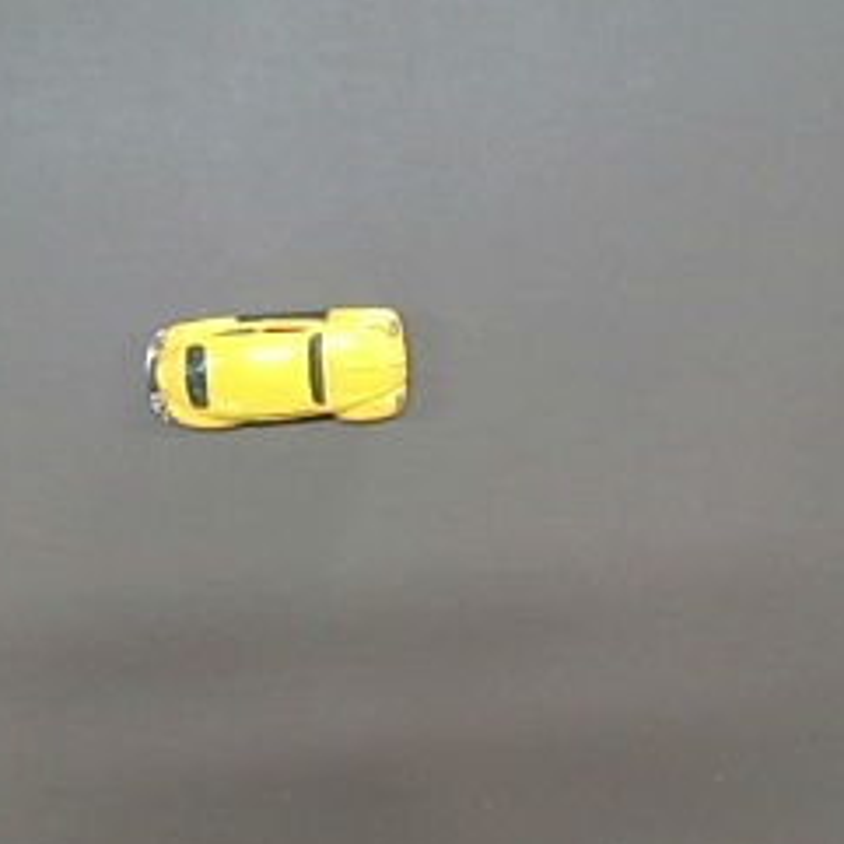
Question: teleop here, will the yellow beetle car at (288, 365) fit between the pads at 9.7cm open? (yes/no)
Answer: Yes.

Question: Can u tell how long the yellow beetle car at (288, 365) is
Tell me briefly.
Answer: 10.9cm, roughly.

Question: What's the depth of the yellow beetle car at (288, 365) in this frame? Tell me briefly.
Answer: Maybe 56.2cm.

